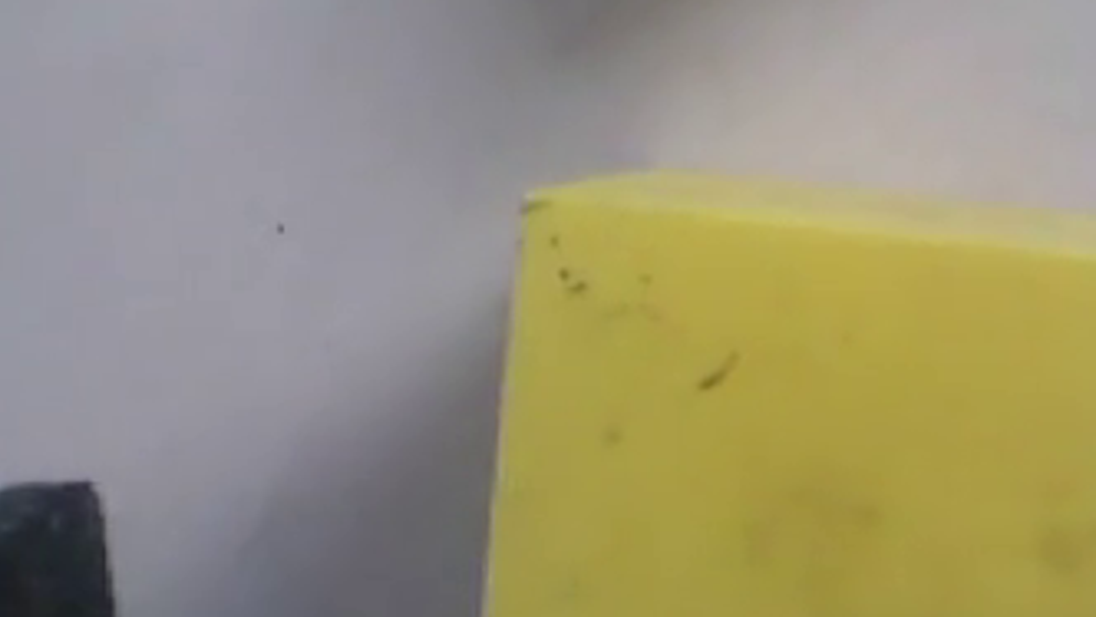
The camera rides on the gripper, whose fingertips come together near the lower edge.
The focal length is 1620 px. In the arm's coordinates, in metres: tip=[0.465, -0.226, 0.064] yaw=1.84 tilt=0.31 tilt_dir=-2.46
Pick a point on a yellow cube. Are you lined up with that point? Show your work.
Yellow cube: pixel (830, 476)
Going straight down, the gripper lands at: (808, 517)
Error right in the image ≈ 0.002 m
Error up in the image ≈ 0.004 m
Image right, in the arm's axes = (cos(yaw), sin(yaw)) = (cos(1.84), sin(1.84)) = (-0.266, 0.964)
Image up, in the arm's axes = (-sin(yaw), cos(yaw)) = (-0.964, -0.266)
Move = error right × image right + error up × image up = 0.002 × (-0.266, 0.964) + 0.004 × (-0.964, -0.266) = (-0.004, 0.001) m
New position = tip + move = (0.465, -0.226) + (-0.004, 0.001) = (0.461, -0.225) m
Distance to move = √((-0.004)² + 0.001²) = 0.004 m
Lined up (within 0.02 m)? 0.004 < 0.02, so yes
